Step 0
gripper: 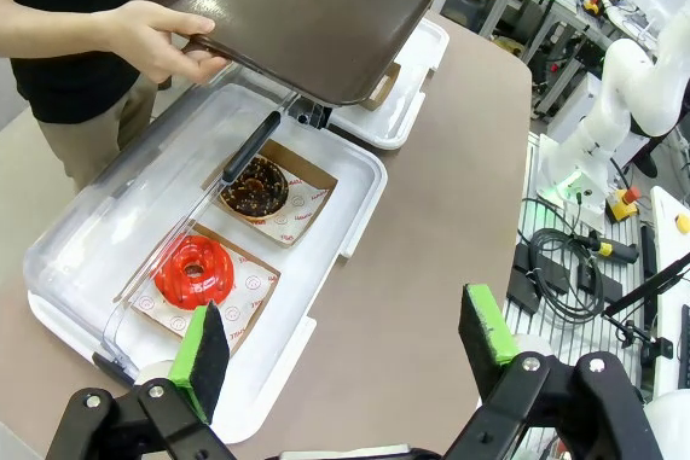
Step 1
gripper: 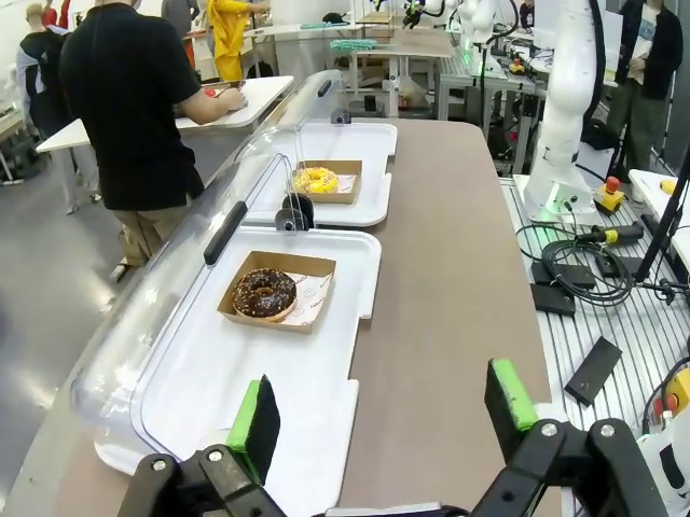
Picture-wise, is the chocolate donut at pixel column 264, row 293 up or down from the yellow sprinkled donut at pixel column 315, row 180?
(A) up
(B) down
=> B
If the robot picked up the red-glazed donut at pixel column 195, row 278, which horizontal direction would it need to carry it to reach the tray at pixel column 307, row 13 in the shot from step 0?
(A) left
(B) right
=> B
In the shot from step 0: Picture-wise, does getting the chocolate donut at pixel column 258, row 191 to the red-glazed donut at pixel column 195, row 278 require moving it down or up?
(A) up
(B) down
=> B
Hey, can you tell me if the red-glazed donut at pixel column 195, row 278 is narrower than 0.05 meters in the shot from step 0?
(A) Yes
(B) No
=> B
